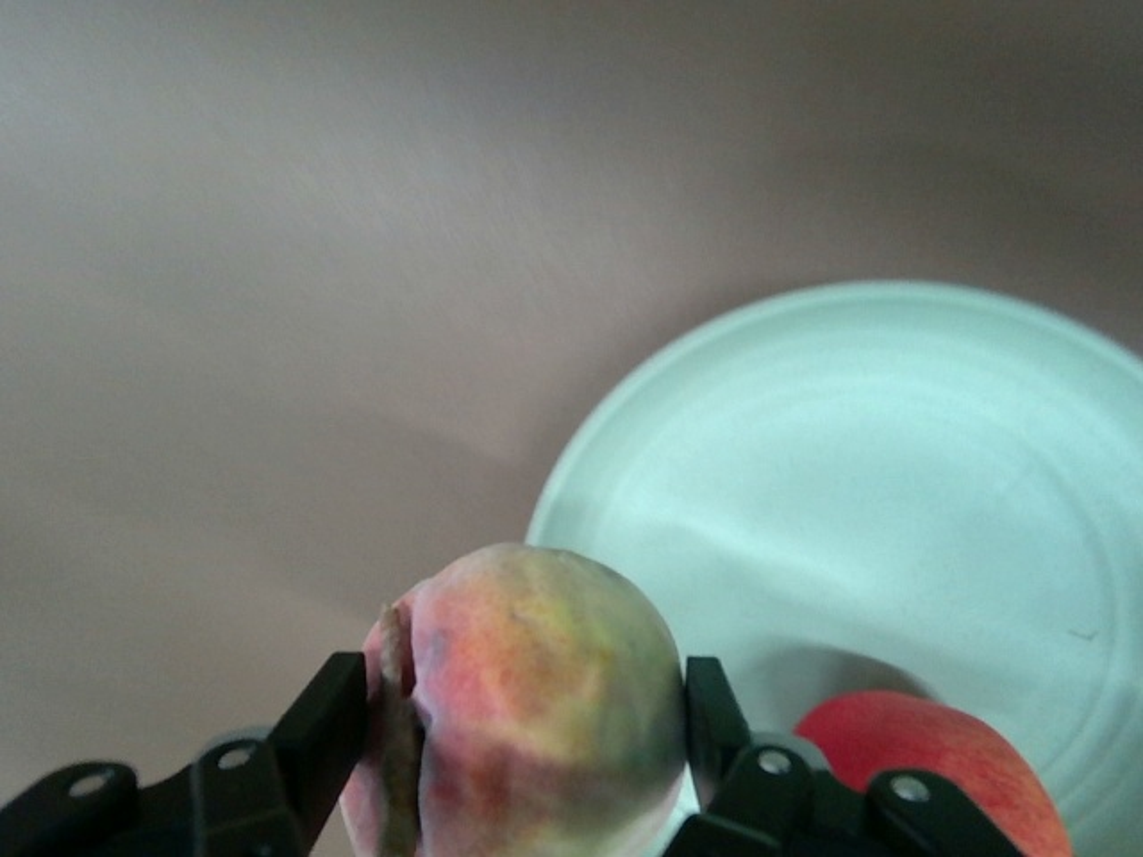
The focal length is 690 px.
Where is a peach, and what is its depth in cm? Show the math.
Location: (525, 677)
Edge pixels: (370, 700), (683, 700)
Size in the image = 683 − 370 = 313 px
Real size ≈ 6.3 cm
Depth = focal length × real size ÷ size in the image = 690 × 6.3 ÷ 313 = 13.9 cm
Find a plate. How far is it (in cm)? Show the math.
Location: (863, 482)
Edge pixels: (831, 693), (985, 291)
Size in the image = √((985 − 831)² + (693 − 291)²) = 430 px
Real size ≈ 14.6 cm
Depth = focal length × real size ÷ size in the image = 690 × 14.6 ÷ 430 = 23.4 cm
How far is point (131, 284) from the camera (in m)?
0.29
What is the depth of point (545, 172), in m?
0.25
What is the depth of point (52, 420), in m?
0.30
